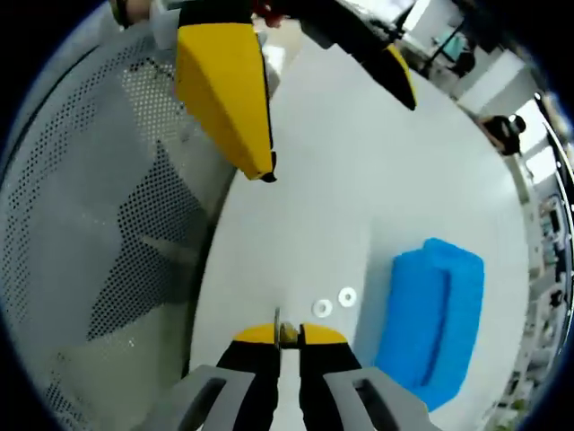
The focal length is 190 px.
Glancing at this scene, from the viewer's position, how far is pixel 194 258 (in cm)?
16.7

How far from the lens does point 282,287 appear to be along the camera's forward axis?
14.6 centimetres

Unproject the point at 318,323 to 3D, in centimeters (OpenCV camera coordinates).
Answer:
(2.4, 7.8, 14.3)

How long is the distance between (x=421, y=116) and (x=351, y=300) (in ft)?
1.226

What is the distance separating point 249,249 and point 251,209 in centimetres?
3.4

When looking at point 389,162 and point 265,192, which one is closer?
point 265,192

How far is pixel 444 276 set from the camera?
169mm

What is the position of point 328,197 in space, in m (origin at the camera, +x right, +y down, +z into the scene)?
(0.037, -0.029, 0.173)

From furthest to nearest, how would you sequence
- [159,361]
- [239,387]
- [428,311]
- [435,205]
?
[435,205] → [428,311] → [159,361] → [239,387]

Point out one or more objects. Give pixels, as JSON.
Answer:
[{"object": "tweezers", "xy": [276, 319]}]

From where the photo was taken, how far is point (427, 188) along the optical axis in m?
0.204

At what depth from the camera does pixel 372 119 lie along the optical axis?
0.217 metres

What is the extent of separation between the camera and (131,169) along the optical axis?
111 mm

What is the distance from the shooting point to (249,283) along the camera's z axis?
0.143 m

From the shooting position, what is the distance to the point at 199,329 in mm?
126

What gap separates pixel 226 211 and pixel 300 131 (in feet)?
0.389

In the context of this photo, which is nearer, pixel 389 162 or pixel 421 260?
pixel 421 260

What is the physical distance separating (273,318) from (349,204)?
0.404 ft
